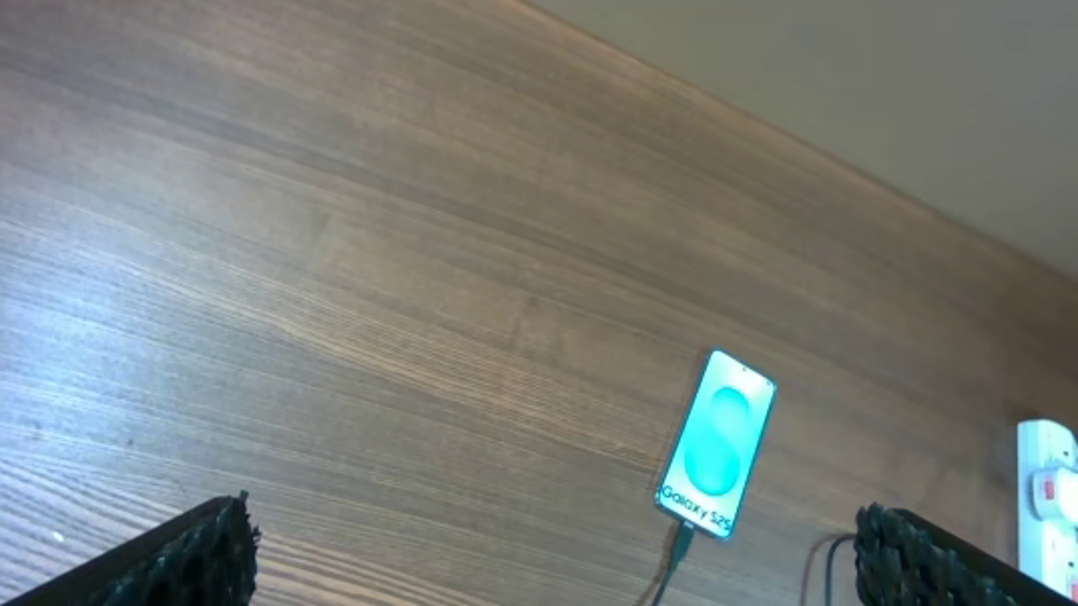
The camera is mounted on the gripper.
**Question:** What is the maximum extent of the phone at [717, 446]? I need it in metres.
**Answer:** ~0.14m.

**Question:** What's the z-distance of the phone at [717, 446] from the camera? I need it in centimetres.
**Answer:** ~54cm.

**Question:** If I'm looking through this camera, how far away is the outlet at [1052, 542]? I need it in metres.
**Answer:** ~0.60m.

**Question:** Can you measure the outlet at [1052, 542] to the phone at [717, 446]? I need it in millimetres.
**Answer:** ~354mm.

